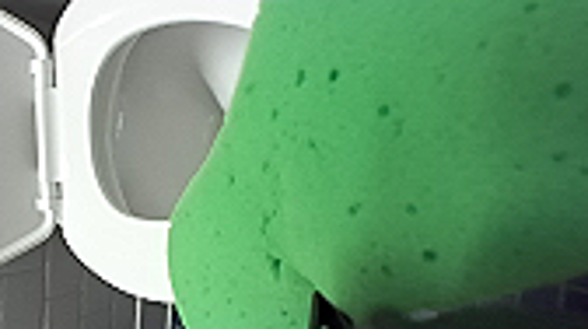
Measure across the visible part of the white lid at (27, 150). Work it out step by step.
True size ≈ 28.8 cm
Edge pixels: (27, 250), (28, 29)
Size in pixels = √((28 - 27)² + (250 - 29)²) = 221 px
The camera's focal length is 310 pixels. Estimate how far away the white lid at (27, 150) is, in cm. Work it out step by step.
Distance = focal length · true size / size in pixels = 310 · 28.8 / 221 = 40.4 cm
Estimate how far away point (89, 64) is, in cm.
37.8
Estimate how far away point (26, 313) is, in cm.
64.0
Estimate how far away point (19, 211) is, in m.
0.395
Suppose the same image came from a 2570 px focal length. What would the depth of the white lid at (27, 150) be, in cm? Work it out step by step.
Distance = focal length · true size / size in pixels = 2570 · 28.8 / 221 = 334.9 cm
